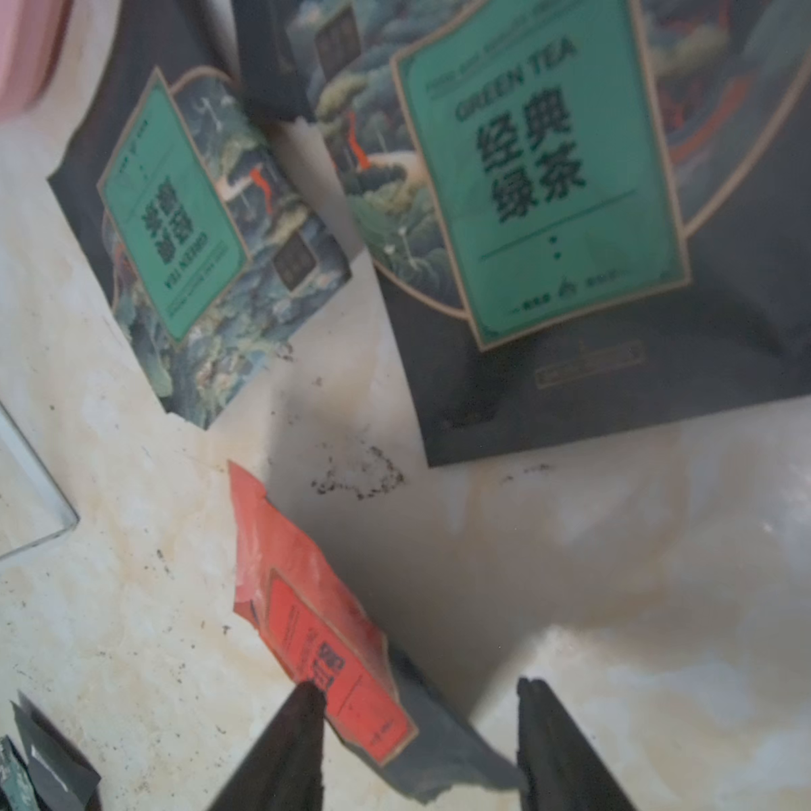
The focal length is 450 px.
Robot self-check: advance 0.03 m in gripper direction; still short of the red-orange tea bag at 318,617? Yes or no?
No.
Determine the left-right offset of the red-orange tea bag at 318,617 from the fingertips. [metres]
0.024 to the left
